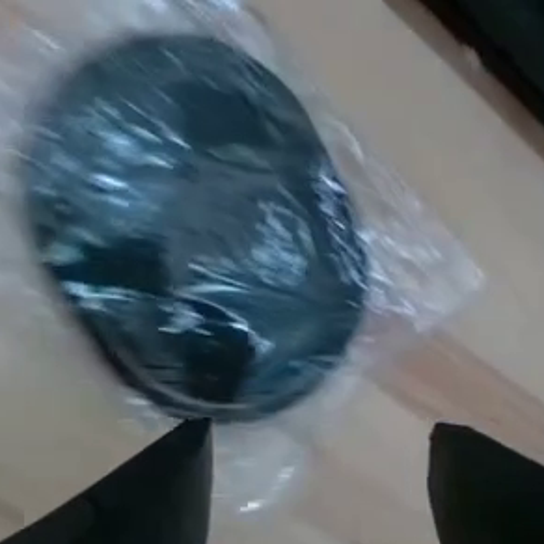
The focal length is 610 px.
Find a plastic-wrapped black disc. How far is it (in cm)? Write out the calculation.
Position in the image: (190, 215)
Edge pixels: (103, 52), (289, 405)
Span in the image = sqrt((289 - 103)^2 + (405 - 52)^2) = 399 px
Actual span ≈ 9.9 cm
Distance = focal length * actual span / span in the image = 610 * 9.9 / 399 = 15.1 cm
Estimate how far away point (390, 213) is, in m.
0.170
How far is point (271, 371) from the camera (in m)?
0.159
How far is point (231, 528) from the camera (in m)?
0.164
